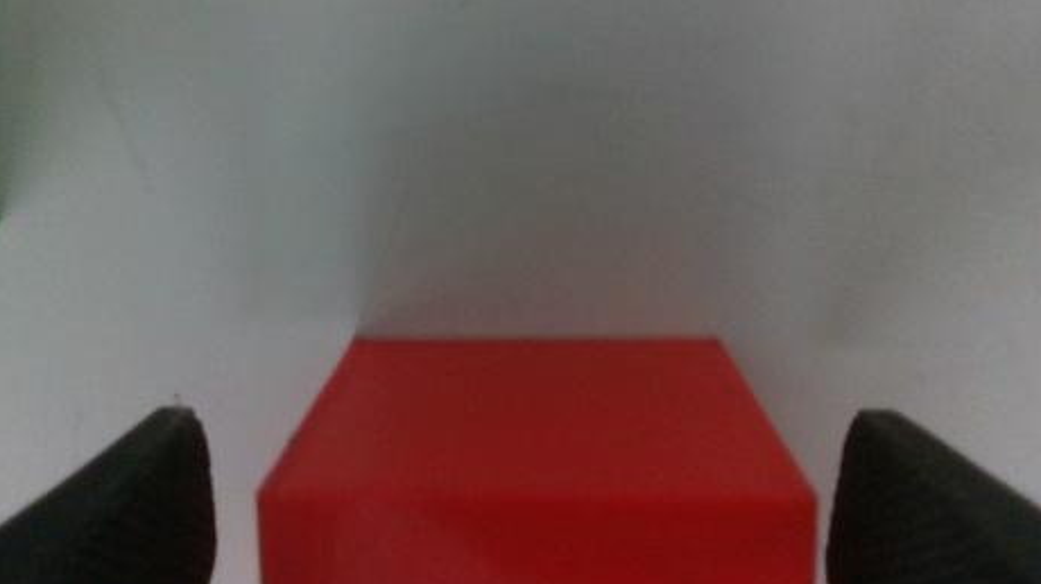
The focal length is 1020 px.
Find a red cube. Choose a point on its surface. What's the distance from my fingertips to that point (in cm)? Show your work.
Where the fingertips would meet: at (512, 503), depth ≈ 11.9 cm
Red cube: at (521, 483), depth ≈ 9.2 cm
Forward = object depth − fingertip depth = 9.2 − 11.9 = -2.7 cm
Right of the fingertips ≈ -0.1 cm
Down from the fingertips ≈ -0.9 cm
Distance = √(forward² + right² + down²) = √((-2.7)² + (-0.1)² + (-0.9)²) = 2.8 cm
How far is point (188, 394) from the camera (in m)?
0.139
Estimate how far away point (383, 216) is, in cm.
13.4
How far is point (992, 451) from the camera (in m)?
0.134
